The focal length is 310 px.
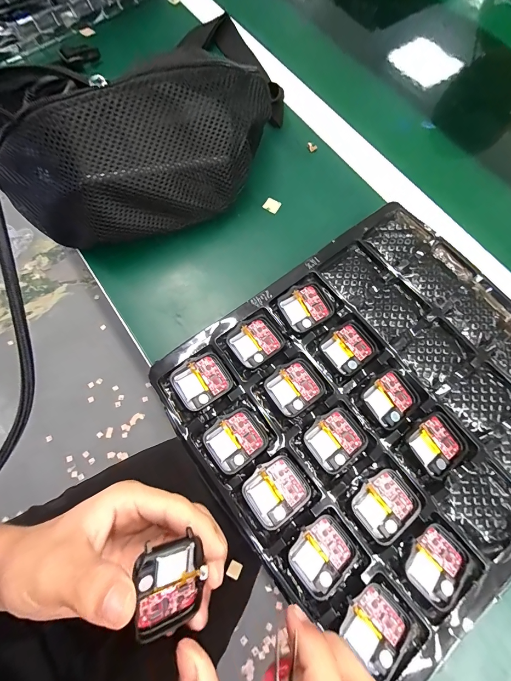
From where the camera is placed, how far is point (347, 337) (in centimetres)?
26.0

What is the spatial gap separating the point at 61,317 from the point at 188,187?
925 mm

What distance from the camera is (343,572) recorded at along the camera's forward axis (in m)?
0.206

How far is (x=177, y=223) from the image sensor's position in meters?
0.294

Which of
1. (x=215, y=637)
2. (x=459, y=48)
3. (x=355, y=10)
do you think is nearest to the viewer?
(x=215, y=637)

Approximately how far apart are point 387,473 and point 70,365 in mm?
996

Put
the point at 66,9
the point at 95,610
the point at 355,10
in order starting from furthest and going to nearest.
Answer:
the point at 355,10, the point at 66,9, the point at 95,610

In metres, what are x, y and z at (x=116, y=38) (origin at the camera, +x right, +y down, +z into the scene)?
(-0.191, -0.416, 0.426)

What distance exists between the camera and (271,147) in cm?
35.7

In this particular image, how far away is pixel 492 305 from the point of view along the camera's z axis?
27.5 cm

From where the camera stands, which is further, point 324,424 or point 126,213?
point 126,213

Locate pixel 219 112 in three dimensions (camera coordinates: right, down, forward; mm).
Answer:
(-31, -194, 263)

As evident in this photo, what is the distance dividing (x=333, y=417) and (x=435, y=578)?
0.119 metres

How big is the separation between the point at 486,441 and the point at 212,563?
215 mm

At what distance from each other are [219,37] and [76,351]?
886 millimetres

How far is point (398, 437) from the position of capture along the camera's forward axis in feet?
0.763

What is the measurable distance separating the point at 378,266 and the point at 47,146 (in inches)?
11.26

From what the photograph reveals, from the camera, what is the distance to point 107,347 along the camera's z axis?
39.05 inches

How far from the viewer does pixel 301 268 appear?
0.276m

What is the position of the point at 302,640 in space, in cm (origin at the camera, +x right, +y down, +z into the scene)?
(2.2, 14.2, 14.6)

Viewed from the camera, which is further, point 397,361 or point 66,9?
point 66,9

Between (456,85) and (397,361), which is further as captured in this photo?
(456,85)

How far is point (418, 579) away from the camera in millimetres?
203
